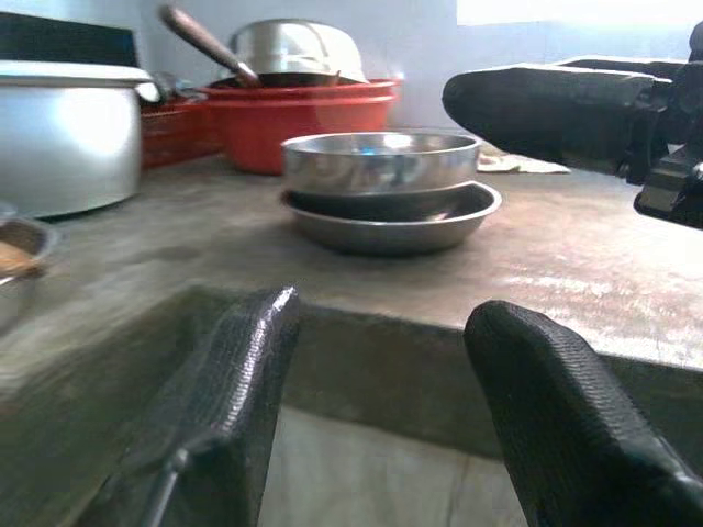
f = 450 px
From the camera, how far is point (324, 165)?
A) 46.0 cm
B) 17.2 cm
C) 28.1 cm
C
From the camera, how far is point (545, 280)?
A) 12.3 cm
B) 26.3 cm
B
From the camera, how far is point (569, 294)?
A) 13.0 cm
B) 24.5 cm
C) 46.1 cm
B
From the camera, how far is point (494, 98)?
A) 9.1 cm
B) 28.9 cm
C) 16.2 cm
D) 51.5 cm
C
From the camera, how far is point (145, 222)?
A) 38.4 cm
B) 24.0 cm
A
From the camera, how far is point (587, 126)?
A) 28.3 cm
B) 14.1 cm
B
